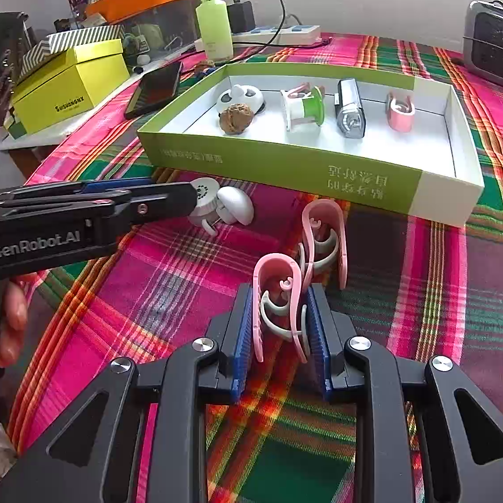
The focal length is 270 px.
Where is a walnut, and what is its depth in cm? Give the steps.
Location: (235, 119)
Opposite edges: (222, 130), (249, 107)
Size in pixels = √((249 - 222)² + (130 - 107)²) = 35 px
Real size ≈ 2.9 cm
Distance = focal length × real size / size in pixels = 270 × 2.9 / 35 = 22.4 cm
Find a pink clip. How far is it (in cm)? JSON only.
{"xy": [401, 113], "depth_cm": 19.0}
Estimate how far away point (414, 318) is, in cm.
11.3
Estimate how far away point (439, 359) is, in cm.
6.4
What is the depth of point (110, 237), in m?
0.084
